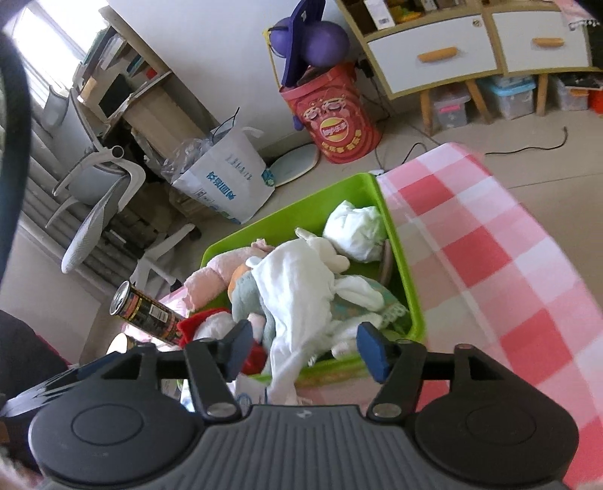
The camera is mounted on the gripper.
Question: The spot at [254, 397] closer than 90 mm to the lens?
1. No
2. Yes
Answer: 1

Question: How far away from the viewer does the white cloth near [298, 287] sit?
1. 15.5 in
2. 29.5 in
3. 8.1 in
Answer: 3

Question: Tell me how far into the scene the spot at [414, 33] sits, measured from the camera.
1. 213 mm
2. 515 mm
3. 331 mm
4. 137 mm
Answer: 2

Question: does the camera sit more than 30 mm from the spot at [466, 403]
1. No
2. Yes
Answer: 2

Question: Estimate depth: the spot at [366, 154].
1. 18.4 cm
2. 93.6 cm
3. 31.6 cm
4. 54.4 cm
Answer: 2

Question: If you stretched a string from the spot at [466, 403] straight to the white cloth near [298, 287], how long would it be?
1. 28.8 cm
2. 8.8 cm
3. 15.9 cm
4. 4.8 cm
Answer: 3

